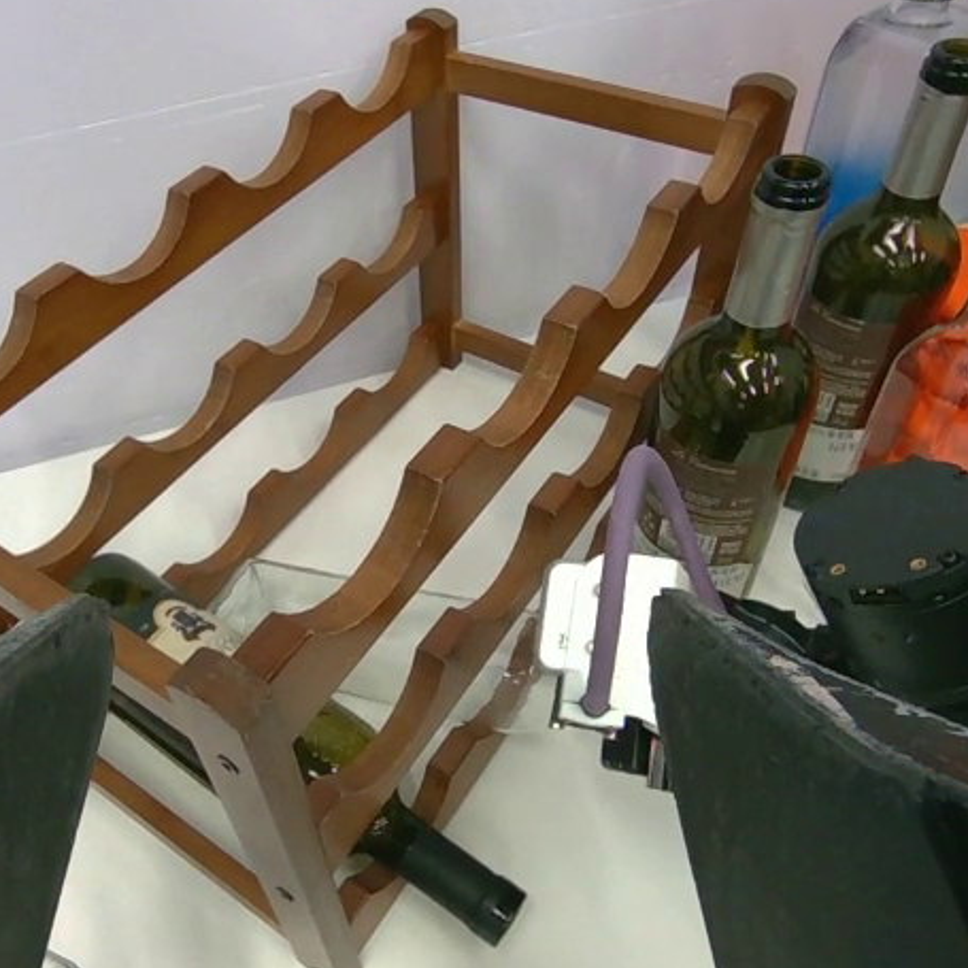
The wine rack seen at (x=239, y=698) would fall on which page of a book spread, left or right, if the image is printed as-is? Left
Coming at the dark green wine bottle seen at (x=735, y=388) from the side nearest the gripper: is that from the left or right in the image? Left
